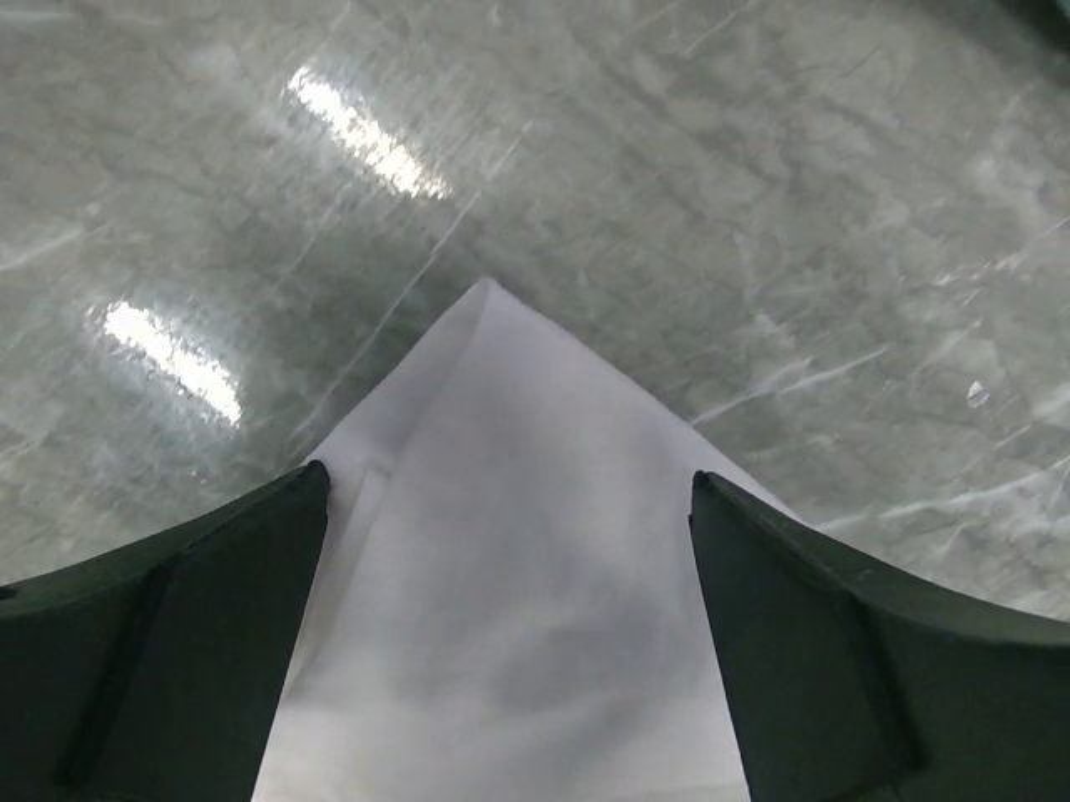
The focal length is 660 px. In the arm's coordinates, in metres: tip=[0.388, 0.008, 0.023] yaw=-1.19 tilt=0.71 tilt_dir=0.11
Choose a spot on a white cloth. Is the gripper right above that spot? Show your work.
White cloth: at (507, 647)
Where the gripper would land: (500, 472)
Error right in the image ≈ 0.002 m
Error up in the image ≈ -0.046 m
Image right, in the arm's axes = (cos(yaw), sin(yaw)) = (cos(-1.19), sin(-1.19)) = (0.372, -0.928)
Image up, in the arm's axes = (-sin(yaw), cos(yaw)) = (0.928, 0.372)
Move = error right * image right + error up * image up = 0.002 * (0.372, -0.928) + (-0.046) * (0.928, 0.372) = (-0.042, -0.019) m
Target = tip + move = (0.388, 0.008) + (-0.042, -0.019) = (0.346, -0.011) m
Length of the move = sqrt((-0.042)^2 + (-0.019)^2) = 0.046 m
Lined up (within 0.02 m)? 0.046 >= 0.02, so no
